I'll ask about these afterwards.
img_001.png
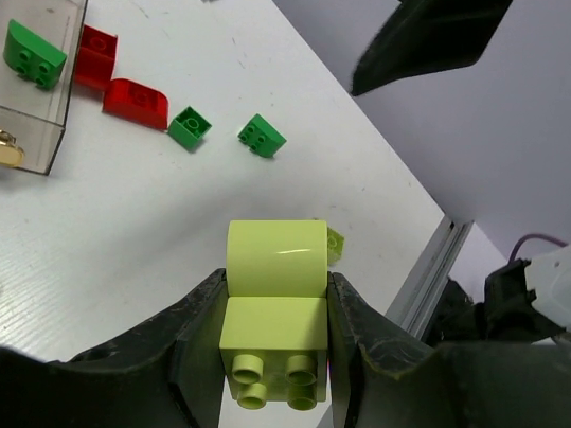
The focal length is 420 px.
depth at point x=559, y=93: 0.60 m.
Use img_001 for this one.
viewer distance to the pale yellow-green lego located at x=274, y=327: 0.12 m.
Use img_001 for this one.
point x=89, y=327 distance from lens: 0.31 m.
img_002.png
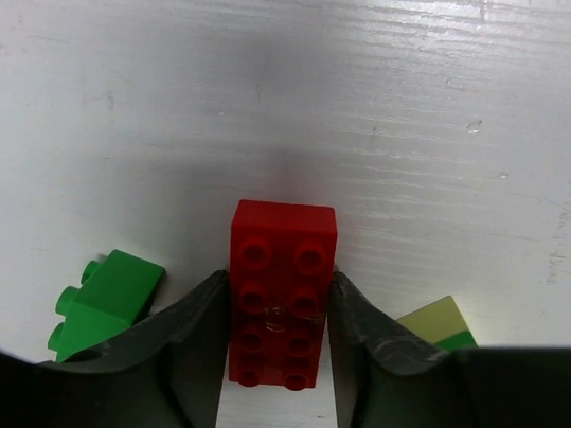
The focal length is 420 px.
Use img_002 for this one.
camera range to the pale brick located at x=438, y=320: 0.14 m.
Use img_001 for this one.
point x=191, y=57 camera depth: 0.52 m.
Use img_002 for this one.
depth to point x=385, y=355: 0.07 m.
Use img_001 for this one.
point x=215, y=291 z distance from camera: 0.12 m.
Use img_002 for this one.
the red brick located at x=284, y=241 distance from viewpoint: 0.12 m.
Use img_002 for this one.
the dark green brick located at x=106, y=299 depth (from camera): 0.13 m.
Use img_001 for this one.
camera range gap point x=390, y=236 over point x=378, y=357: 0.51 m.
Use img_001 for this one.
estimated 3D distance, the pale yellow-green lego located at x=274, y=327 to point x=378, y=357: 0.05 m.
